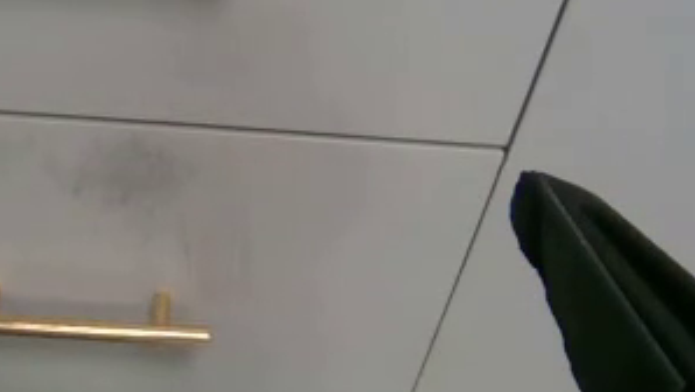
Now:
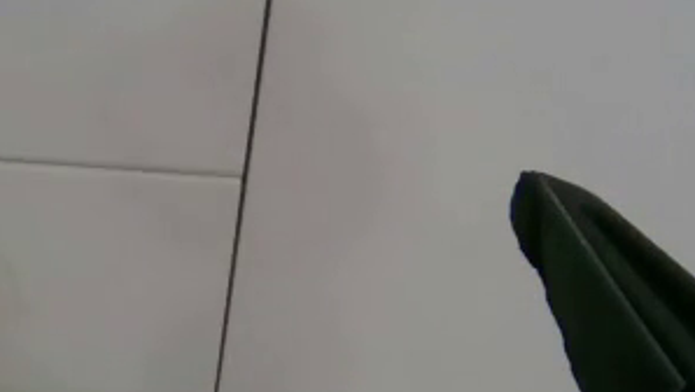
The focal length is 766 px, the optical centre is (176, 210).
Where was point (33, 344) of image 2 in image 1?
[246, 322]
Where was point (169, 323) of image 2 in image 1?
[391, 300]
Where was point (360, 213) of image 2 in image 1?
[615, 185]
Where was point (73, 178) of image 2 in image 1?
[332, 149]
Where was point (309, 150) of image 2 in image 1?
[580, 119]
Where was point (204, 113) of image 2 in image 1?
[483, 80]
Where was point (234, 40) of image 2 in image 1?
[533, 4]
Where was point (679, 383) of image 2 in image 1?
on the gripper
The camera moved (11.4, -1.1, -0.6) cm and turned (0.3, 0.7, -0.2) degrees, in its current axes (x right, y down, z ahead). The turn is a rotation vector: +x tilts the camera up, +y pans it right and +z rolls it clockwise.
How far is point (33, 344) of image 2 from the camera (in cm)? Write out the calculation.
Match in image 1: (246, 322)
Lens distortion: small
With the camera's turn undone = (246, 322) rotated by (-0.3, -0.7, 0.2) degrees = (236, 326)
Parallax in x = 236 - 33 = 203 px
Pixels from centre = 236 - 176 = 60 px
Depth = (focal length * move right - pixels from centre * move ahead) / parallax = (766 * 11.4 - 60 * (-0.6)) / 203 = (8732.4 - (-36)) / 203 = 8768.4 / 203 = 43.2 cm
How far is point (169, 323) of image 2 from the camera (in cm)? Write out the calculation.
Match in image 1: (391, 300)
Lens distortion: small
With the camera's turn undone = (391, 300) rotated by (-0.3, -0.7, 0.2) degrees = (381, 304)
Parallax in x = 381 - 169 = 212 px
Pixels from centre = 381 - 176 = 205 px
Depth = (focal length * move right - pixels from centre * move ahead) / parallax = (766 * 11.4 - 205 * (-0.6)) / 212 = (8732.4 - (-123)) / 212 = 8855.4 / 212 = 41.8 cm
